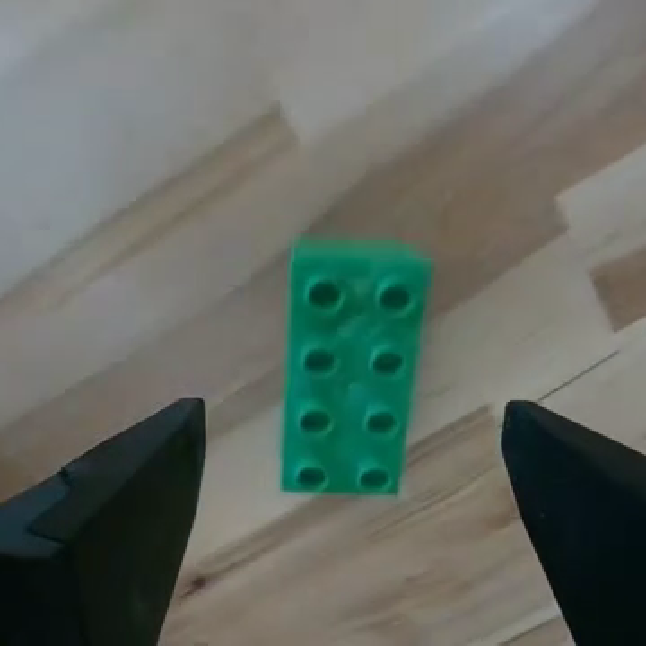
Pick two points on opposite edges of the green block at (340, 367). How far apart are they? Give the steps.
Physical size ~ 2.9 cm
Edge pixels: (288, 365), (413, 371)
Size in the image = sqrt((413 - 288)**2 + (371 - 365)**2) = 125 px
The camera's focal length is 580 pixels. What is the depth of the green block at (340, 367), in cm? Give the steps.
Depth = focal length * physical size / size in the image = 580 * 2.9 / 125 = 13.5 cm
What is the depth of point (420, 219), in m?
0.145
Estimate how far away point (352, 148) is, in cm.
13.8
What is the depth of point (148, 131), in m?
0.135
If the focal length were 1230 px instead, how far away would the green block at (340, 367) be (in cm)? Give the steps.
Depth = focal length * physical size / size in the image = 1230 * 2.9 / 125 = 28.5 cm
